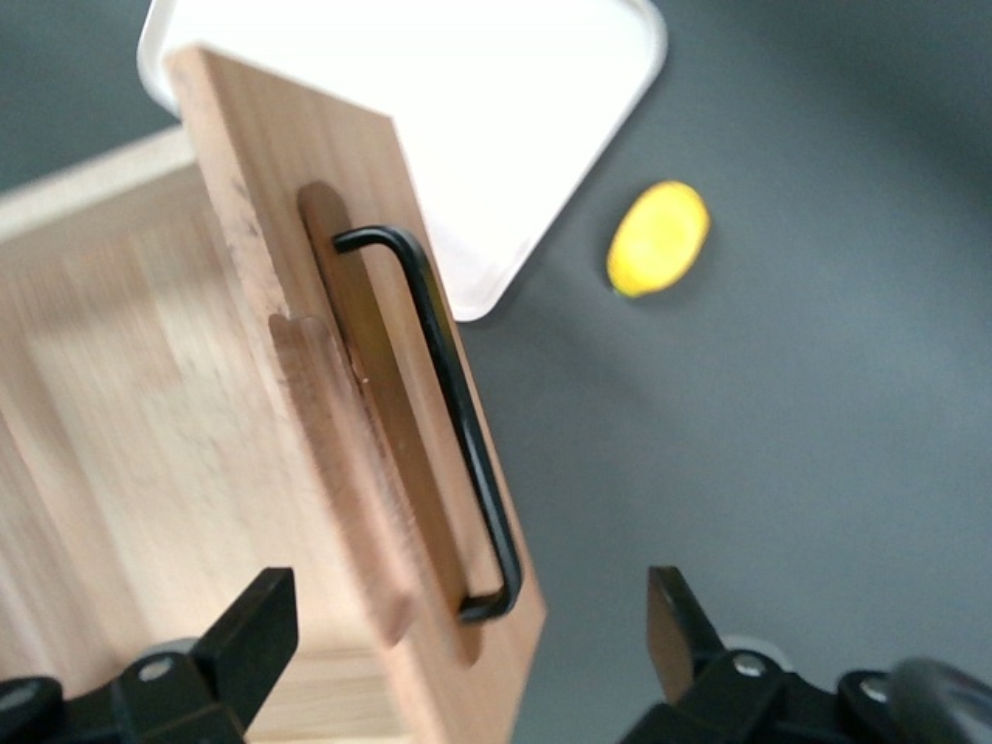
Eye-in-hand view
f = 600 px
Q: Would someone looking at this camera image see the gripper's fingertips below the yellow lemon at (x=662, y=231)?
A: yes
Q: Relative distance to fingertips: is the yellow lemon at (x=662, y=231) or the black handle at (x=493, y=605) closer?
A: the black handle
